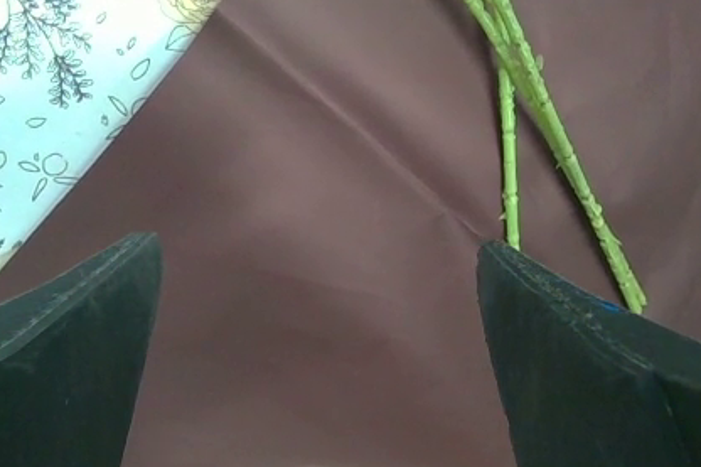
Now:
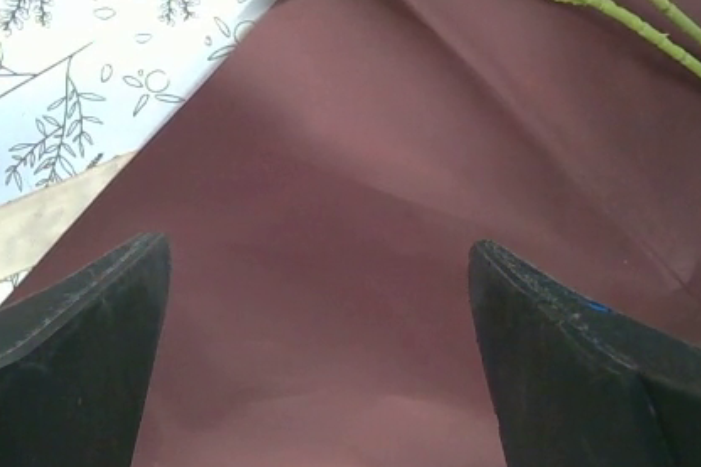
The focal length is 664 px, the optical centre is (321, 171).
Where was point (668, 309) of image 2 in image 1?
hidden
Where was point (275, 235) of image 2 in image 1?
[189, 308]
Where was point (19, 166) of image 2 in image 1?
out of view
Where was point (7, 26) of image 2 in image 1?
out of view
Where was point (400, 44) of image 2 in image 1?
[305, 110]
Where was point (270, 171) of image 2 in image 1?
[179, 246]
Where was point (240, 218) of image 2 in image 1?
hidden
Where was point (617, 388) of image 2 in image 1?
on the gripper
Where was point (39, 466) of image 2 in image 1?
on the gripper
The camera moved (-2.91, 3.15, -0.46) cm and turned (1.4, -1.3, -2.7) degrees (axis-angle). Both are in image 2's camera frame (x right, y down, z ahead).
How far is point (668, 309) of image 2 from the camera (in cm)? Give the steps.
Match in image 1: hidden, so can't triangulate
Depth: about 30.3 cm
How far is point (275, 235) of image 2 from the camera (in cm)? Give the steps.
Match in image 1: (189, 308)
Lens distortion: small
Corrected for the turn = (189, 308) rotated by (-1.4, 1.3, 2.7) degrees = (197, 318)
Shift in y = 318 - 235 = 83 px
Pixels from centre = 318 - 171 = 147 px
Depth = (focal length * move down - pixels from centre * move ahead) / shift = (664 * 3.15 - 147 * (-0.46)) / 83 = (2091.6 - (-67.62)) / 83 = 2159.22 / 83 = 26.0 cm
